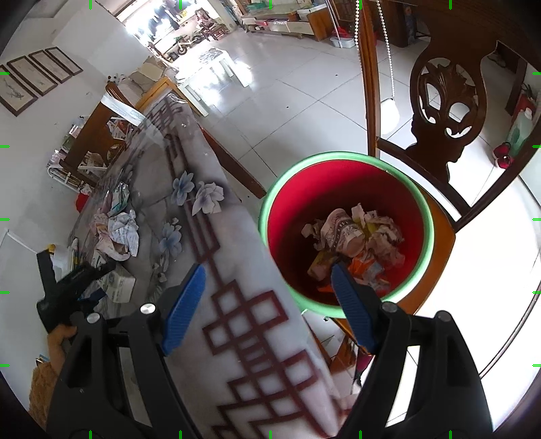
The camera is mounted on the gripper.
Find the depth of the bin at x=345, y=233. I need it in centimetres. About 35 centimetres.
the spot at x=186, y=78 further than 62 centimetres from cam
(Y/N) Y.
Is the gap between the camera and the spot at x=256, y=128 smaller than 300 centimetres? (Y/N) Y.
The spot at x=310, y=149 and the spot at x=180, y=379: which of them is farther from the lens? The spot at x=310, y=149.
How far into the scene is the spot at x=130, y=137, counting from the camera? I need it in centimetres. About 59 centimetres.
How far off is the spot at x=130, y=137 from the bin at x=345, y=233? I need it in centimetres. About 74 centimetres.
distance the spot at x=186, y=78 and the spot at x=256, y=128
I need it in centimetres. About 93 centimetres.
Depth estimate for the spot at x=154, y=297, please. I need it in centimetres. About 26 centimetres.
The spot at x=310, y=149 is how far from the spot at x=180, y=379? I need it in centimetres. About 118 centimetres.
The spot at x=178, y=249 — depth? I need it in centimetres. About 27 centimetres.
